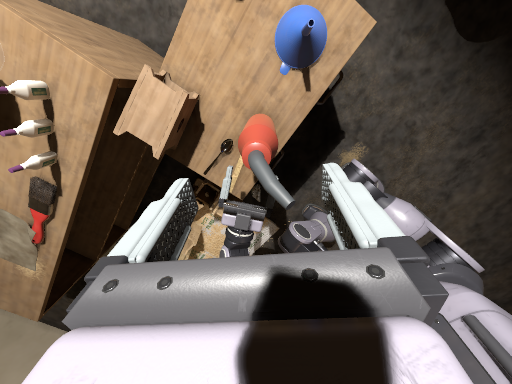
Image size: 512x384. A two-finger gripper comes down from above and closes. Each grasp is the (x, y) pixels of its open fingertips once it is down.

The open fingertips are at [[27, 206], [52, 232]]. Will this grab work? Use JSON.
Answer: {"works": true}

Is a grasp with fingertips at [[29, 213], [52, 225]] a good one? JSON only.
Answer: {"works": true}

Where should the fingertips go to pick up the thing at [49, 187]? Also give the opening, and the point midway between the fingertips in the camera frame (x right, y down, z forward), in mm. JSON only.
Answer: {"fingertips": [[25, 193], [59, 210]], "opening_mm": 82, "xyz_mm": [-543, 25, 526]}

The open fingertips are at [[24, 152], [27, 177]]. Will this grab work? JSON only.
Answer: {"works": true}

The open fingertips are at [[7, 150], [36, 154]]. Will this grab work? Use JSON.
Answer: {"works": false, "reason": "misses"}

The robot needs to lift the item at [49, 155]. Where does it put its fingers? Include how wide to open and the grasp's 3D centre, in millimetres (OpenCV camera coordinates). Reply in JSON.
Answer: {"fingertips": [[24, 155], [32, 175]], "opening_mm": 45, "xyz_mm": [-465, -54, 422]}

